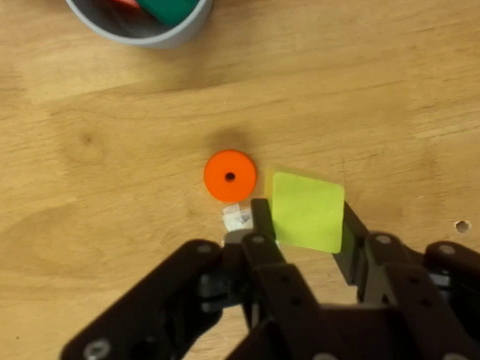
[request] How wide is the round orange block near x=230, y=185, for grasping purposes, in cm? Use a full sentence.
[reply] To grasp the round orange block near x=230, y=185, the gripper must open about 3.8 cm.
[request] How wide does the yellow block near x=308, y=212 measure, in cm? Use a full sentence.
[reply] Side to side, the width of the yellow block near x=308, y=212 is about 3.0 cm.
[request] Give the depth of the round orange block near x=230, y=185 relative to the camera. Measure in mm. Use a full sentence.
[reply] The distance from the camera to the round orange block near x=230, y=185 is 262 mm.
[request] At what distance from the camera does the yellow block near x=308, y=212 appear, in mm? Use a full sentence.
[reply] Measured from the camera, the yellow block near x=308, y=212 is 147 mm away.
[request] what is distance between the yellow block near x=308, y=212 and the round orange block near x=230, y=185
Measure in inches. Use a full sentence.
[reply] The vector from the yellow block near x=308, y=212 to the round orange block near x=230, y=185 has a length of 4.7 in.
